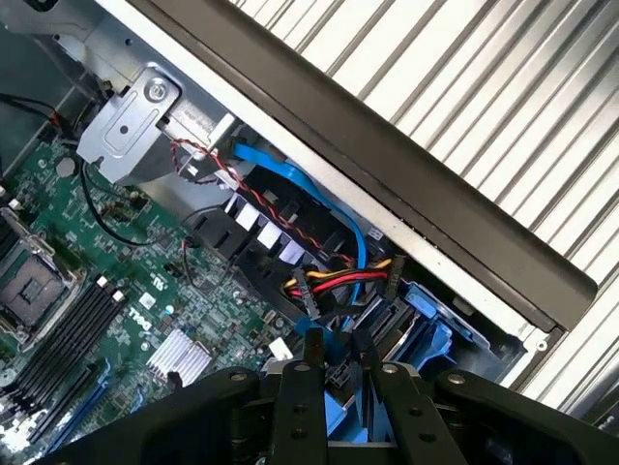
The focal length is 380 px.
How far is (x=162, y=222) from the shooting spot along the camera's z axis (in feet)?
1.20

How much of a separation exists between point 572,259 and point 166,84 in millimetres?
379

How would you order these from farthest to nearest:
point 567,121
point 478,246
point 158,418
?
point 567,121, point 478,246, point 158,418

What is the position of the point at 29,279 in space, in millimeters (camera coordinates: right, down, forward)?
(-275, 42, 370)

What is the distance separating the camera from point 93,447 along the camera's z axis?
7.3cm

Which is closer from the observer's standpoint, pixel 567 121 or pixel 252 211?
pixel 252 211

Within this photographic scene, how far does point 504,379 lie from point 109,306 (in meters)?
0.34

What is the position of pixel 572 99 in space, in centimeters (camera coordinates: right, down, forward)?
(25.1, -13.1, 36.0)

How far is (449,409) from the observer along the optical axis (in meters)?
0.10

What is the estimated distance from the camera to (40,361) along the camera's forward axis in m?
0.37

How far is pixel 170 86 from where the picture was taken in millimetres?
281

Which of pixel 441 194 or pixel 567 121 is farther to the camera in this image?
pixel 567 121

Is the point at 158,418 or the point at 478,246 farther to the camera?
the point at 478,246

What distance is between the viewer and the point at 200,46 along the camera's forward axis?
20.7 centimetres

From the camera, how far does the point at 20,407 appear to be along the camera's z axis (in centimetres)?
35.8

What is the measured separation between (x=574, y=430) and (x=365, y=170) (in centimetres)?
13.9

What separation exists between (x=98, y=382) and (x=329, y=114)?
1.073 ft

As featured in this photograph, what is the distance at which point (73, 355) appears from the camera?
0.36 m

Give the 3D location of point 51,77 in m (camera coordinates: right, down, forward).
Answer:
(-0.226, -0.140, 0.331)

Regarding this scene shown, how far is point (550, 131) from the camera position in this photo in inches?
14.17

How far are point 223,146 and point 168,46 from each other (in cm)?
6.1

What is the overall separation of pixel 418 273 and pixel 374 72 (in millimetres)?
248

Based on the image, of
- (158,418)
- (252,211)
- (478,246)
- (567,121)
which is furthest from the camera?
(567,121)
